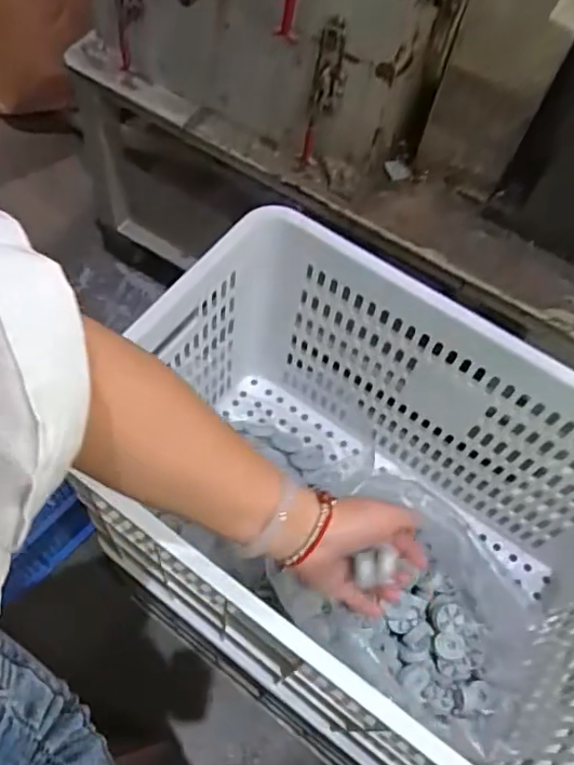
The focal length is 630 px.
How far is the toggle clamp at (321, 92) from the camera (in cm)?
80.7
